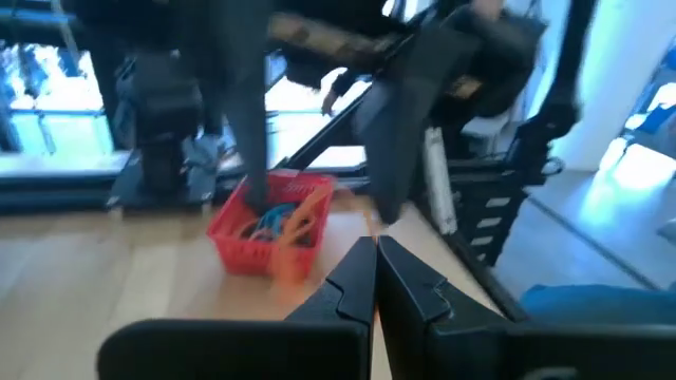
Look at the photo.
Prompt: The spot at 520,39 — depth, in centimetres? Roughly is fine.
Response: about 15 centimetres

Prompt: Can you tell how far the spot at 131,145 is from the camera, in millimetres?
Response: about 398 millimetres

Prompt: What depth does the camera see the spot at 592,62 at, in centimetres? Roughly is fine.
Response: about 256 centimetres

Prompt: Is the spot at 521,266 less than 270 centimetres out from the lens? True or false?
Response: true

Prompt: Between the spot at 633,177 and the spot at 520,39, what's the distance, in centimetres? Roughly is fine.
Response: about 365 centimetres

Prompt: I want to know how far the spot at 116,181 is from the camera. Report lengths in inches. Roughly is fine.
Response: about 18 inches

